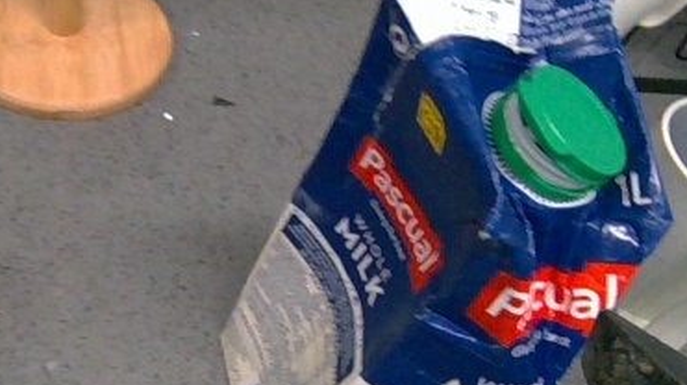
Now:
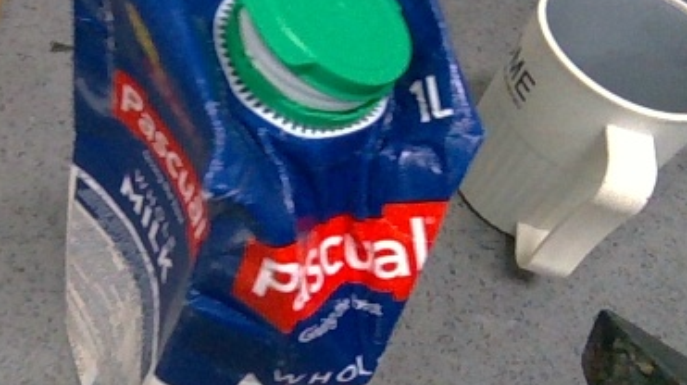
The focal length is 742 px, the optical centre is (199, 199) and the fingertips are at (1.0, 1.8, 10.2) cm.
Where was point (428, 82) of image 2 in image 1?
[631, 177]
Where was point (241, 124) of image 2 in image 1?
[505, 189]
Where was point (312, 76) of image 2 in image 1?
[565, 163]
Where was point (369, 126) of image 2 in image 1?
[586, 204]
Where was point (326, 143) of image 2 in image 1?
[555, 211]
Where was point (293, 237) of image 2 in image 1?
[530, 275]
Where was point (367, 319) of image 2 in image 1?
[555, 349]
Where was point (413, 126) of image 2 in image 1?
[616, 208]
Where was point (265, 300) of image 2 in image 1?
[496, 319]
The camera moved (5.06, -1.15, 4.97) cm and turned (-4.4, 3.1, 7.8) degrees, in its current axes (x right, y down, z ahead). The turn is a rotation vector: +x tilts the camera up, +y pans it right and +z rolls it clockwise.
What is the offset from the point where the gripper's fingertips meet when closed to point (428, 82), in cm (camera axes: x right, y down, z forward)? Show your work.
Match in image 1: (631, 177)
Lens distortion: small
With the camera's turn undone = (631, 177) rotated by (4.4, -3.1, -7.8) degrees = (572, 67)
Parallax in x = 572 − 428 = 144 px
Pixels from centre = 572 − 199 = 373 px
Depth = (focal length × move right − pixels from centre × move ahead) / parallax = (742 × 5.06 − 373 × 4.97) / 144 = (3754.52 − 1853.81) / 144 = 1900.71 / 144 = 13.2 cm
Right of the camera = (x − centre x) × depth / focal length = (428 − 199) × 13.2 / 742 = 4.1 cm
Down from the camera = (y − centre y) × depth / focal length = (82 − 199) × 13.2 / 742 = -2.1 cm
From the fingertips = (right, down, depth) − fingertips = (4.1, -2.1, 13.2) − (1.0, 1.8, 10.2) = (3.1, -3.9, 3.0) cm
Is that point where the fingertips would close? no
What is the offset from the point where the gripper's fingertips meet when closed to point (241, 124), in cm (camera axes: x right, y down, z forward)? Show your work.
Match in image 1: (505, 189)
Lens distortion: small
With the camera's turn undone = (505, 189) rotated by (4.4, -3.1, -7.8) degrees = (453, 95)
Parallax in x = 453 − 241 = 212 px
Pixels from centre = 453 − 199 = 254 px
Depth = (focal length × move right − pixels from centre × move ahead) / parallax = (742 × 5.06 − 254 × 4.97) / 212 = (3754.52 − 1262.38) / 212 = 2492.14 / 212 = 11.8 cm
Right of the camera = (x − centre x) × depth / focal length = (241 − 199) × 11.8 / 742 = 0.7 cm
Down from the camera = (y − centre y) × depth / focal length = (124 − 199) × 11.8 / 742 = -1.2 cm
From the fingertips = (right, down, depth) − fingertips = (0.7, -1.2, 11.8) − (1.0, 1.8, 10.2) = (-0.3, -3.0, 1.6) cm
Is that point where the fingertips would close? no
